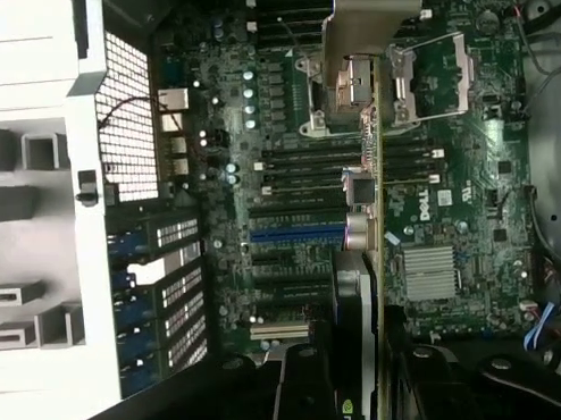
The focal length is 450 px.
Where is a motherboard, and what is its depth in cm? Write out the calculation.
Pixel: (443, 127)
Edge pixels: (178, 181), (527, 153)
Apparent size = sqrt((527 - 178)**2 + (181 - 153)**2) = 350 px
Real size ~ 29.8 cm
Depth = focal length * real size / apparent size = 450 * 29.8 / 350 = 38.3 cm
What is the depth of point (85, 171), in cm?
23.7
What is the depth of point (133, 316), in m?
0.27
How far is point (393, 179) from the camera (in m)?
0.38
